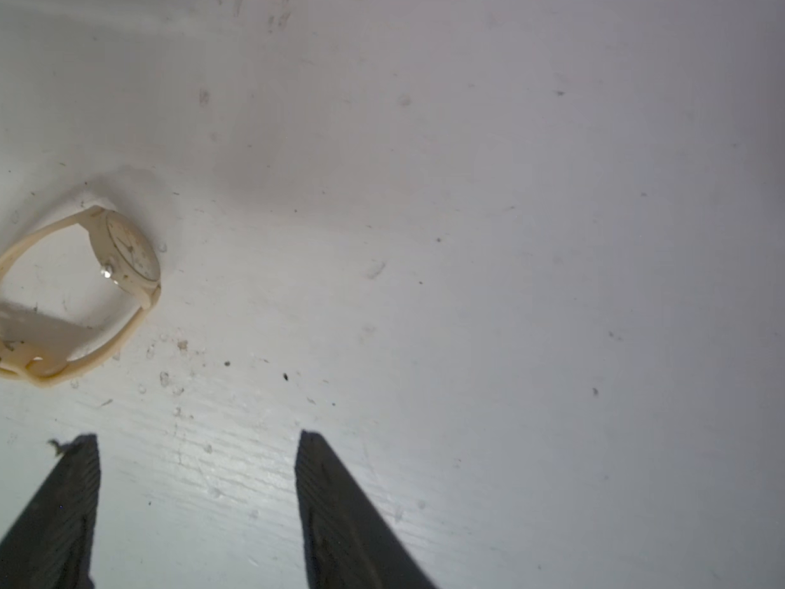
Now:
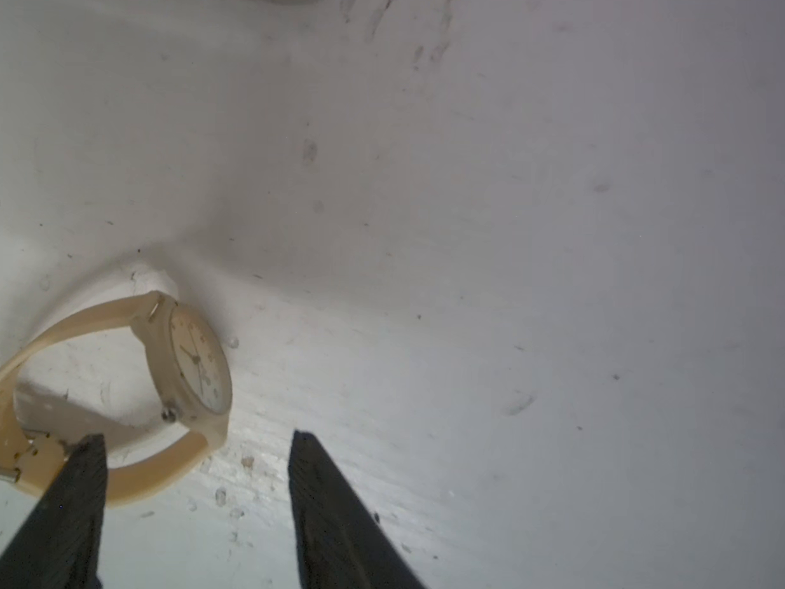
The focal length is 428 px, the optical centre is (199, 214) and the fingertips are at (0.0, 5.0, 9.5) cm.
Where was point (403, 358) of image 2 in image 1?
[288, 244]
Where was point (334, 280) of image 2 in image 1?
[232, 189]
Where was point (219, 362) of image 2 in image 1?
[151, 259]
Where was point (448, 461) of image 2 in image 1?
[331, 322]
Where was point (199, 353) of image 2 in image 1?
[133, 246]
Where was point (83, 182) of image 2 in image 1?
[40, 135]
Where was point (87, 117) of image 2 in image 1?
[40, 86]
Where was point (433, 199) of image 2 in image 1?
[294, 122]
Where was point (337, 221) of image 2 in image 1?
[228, 145]
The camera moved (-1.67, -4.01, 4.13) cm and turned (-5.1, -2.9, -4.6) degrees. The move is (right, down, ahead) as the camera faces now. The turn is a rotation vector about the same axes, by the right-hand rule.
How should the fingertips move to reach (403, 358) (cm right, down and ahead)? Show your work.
Same point in image 1: (288, 244)
Lens distortion: small
Without the rotation = (288, 244) rotated by (5.1, 2.9, 4.6) degrees = (309, 214)
Shift in y = 214 - 358 = -144 px
Pixels from centre = 214 - 214 = 0 px
Depth = (focal length * move down - pixels from centre * move ahead) / shift = (428 * (-4.01) - 0 * 4.13) / (-144) = (-1716.28 - 0) / (-144) = -1716.28 / (-144) = 11.9 cm
Right of the camera ~ 5.7 cm
Down from the camera ~ 3.7 cm
Offset = (right, down, depth) - fingertips = (5.7, 3.7, 11.9) - (0.0, 5.0, 9.5) = (5.7, -1.3, 2.4) cm
Is that point where the fingertips would close? no
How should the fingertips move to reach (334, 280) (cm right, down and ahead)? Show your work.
Same point in image 1: (232, 189)
Lens distortion: small
Without the rotation = (232, 189) rotated by (5.1, 2.9, 4.6) degrees = (258, 154)
Shift in y = 154 - 280 = -126 px
Pixels from centre = 154 - 214 = -60 px
Depth = (focal length * move down - pixels from centre * move ahead) / shift = (428 * (-4.01) - (-60) * 4.13) / (-126) = (-1716.28 - (-247.8)) / (-126) = -1468.48 / (-126) = 11.7 cm
Right of the camera = (x - centre x) * depth / focal length = (334 - 199) * 11.7 / 428 = 3.7 cm
Down from the camera = (y - centre y) * depth / focal length = (280 - 214) * 11.7 / 428 = 1.8 cm
Offset = (right, down, depth) - fingertips = (3.7, 1.8, 11.7) - (0.0, 5.0, 9.5) = (3.7, -3.2, 2.2) cm
Is that point where the fingertips would close? no
